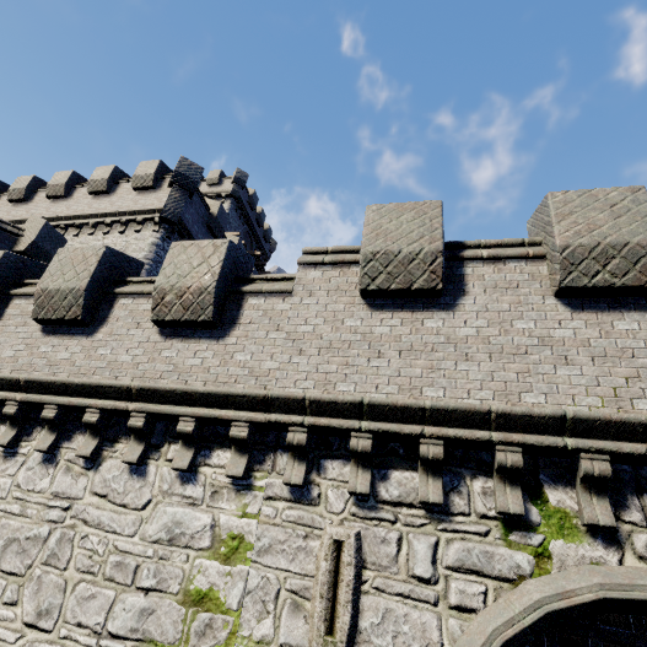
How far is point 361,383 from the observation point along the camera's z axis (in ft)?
20.3

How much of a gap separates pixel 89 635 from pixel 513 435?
679cm

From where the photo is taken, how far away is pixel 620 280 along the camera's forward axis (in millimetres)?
5981

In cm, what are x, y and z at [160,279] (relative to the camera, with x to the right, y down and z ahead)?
(-323, -86, 759)

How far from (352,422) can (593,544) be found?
3.33 m

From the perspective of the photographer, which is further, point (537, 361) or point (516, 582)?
point (537, 361)

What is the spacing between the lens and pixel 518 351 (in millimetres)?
6006

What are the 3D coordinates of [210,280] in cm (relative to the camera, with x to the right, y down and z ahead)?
(-214, -80, 731)

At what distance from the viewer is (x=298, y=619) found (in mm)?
5106

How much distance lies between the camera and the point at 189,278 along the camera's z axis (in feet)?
24.4

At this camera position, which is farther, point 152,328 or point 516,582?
point 152,328

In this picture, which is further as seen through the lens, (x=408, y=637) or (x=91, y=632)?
(x=91, y=632)

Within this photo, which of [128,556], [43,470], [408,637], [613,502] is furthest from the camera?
[43,470]

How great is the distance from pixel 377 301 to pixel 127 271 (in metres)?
6.05

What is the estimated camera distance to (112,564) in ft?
19.4

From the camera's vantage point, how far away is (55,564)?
606 centimetres

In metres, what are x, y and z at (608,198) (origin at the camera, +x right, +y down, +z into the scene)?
(4.46, -1.96, 6.53)

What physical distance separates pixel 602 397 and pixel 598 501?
1341 mm

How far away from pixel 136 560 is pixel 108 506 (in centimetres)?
109

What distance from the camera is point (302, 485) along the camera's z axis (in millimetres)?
5848

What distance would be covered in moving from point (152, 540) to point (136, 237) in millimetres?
17195

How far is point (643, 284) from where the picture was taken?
233 inches

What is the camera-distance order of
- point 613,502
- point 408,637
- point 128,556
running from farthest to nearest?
point 128,556
point 613,502
point 408,637
